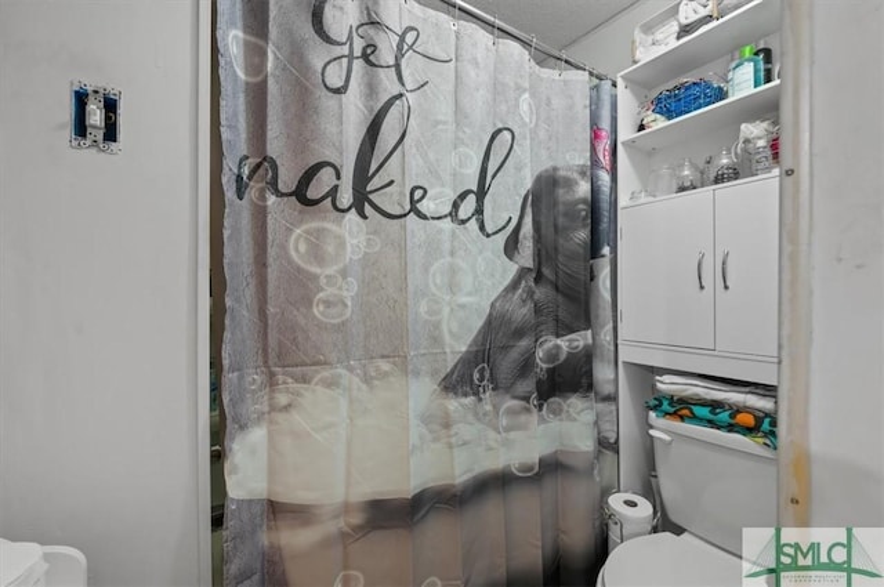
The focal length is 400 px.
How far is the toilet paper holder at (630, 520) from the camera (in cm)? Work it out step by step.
Endpoints: (622, 491), (622, 542)
Actual span ≈ 18.1 cm
Span in pixels = 542 − 491 = 51 px
Depth = focal length × actual span / span in pixels = 400 × 18.1 / 51 = 142.0 cm
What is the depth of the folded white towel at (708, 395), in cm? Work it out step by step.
Endpoints: (654, 381), (776, 402)
Actual span ≈ 38.8 cm
Span in pixels = √((776 − 654)² + (402 − 381)²) = 124 px
Depth = focal length × actual span / span in pixels = 400 × 38.8 / 124 = 125.2 cm
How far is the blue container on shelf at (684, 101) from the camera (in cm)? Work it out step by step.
Endpoints: (651, 111), (721, 85)
Actual span ≈ 25.5 cm
Span in pixels = √((721 − 651)² + (111 − 85)²) = 75 px
Depth = focal length × actual span / span in pixels = 400 × 25.5 / 75 = 136.0 cm
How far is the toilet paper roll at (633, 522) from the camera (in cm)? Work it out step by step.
Endpoints: (612, 494), (612, 550)
Actual span ≈ 19.8 cm
Span in pixels = 550 − 494 = 56 px
Depth = focal length × actual span / span in pixels = 400 × 19.8 / 56 = 141.4 cm
